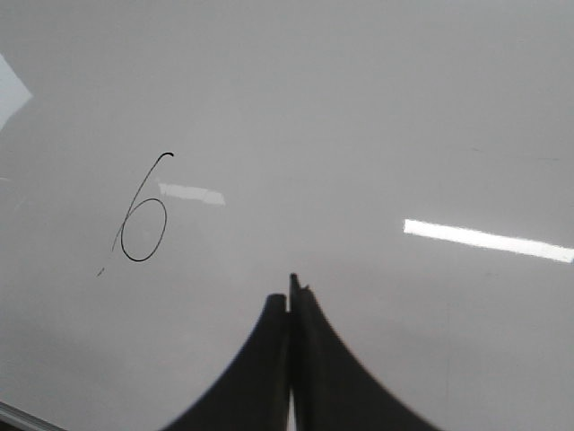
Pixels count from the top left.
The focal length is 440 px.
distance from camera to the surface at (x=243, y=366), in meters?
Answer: about 0.079 m
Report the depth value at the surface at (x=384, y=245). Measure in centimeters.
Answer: about 38.2 cm
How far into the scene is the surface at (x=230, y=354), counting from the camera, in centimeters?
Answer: about 41.8 cm
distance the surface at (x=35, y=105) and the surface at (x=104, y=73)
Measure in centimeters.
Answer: about 10.2 cm
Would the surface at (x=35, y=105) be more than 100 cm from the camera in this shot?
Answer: no
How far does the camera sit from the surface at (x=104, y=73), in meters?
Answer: about 0.505 m
